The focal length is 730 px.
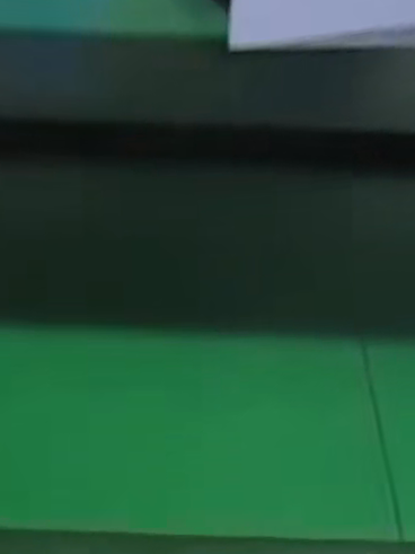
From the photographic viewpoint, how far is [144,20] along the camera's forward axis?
90.1 cm

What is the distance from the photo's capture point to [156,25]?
0.90m

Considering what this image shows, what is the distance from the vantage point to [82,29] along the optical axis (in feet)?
2.89

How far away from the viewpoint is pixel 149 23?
903 millimetres
